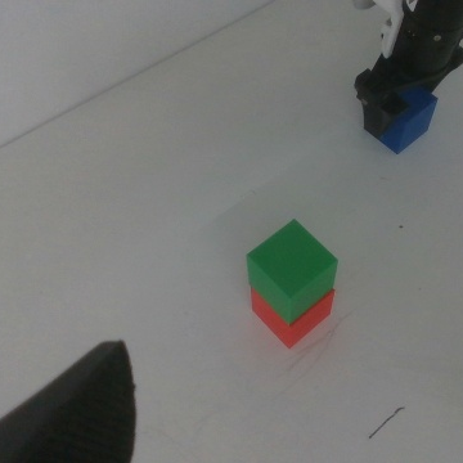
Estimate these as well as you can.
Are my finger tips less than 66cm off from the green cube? Yes
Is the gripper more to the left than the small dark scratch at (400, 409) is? Yes
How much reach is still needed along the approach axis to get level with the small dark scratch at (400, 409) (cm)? 29.8cm
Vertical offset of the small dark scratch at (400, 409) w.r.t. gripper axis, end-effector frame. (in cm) Down by 24.9cm
